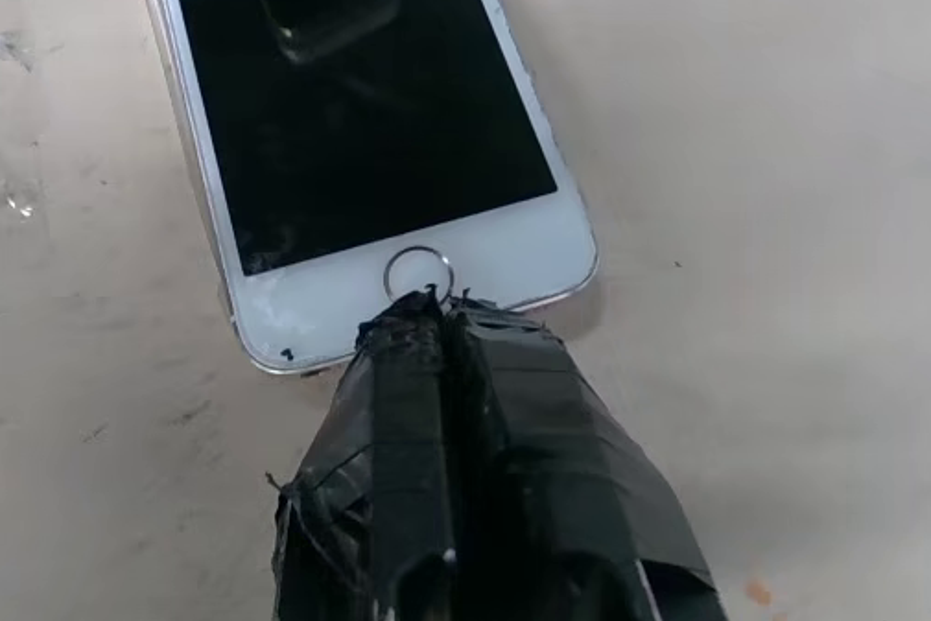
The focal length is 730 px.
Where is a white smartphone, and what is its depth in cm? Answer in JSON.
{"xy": [367, 137], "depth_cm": 11.8}
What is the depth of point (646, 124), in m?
0.12
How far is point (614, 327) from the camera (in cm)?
11.2
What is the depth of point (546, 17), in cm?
12.7
